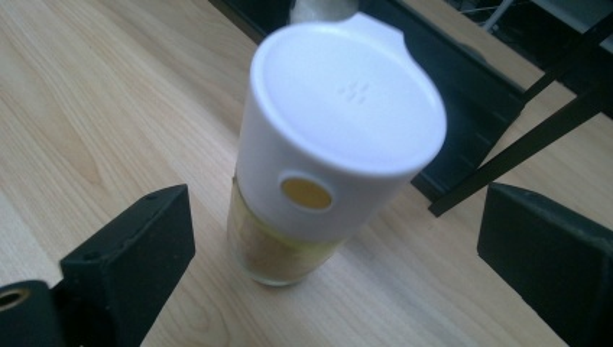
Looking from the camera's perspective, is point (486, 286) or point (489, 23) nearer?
point (486, 286)

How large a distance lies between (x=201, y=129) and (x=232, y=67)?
73 millimetres

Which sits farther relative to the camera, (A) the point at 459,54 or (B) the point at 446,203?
(A) the point at 459,54

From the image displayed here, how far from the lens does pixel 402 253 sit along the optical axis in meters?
0.226

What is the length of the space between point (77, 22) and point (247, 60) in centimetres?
13.7

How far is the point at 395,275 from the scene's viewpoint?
215 millimetres

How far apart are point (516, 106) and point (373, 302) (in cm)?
28.4

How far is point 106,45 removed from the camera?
0.247m

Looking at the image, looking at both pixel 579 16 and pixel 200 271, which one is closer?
pixel 200 271

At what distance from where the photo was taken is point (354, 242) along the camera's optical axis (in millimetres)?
221

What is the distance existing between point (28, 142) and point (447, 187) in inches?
11.44

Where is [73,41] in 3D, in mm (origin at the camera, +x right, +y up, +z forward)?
(-180, 102, 240)

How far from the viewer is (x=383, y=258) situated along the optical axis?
0.220 metres

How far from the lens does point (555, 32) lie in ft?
6.554

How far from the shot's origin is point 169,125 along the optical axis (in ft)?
0.742

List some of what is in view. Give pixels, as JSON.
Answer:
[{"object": "white-lidded glass jar", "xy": [328, 152]}]

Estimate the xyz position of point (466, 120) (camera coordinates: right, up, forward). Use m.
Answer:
(0.156, 0.051, 0.305)

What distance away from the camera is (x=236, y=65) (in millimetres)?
275
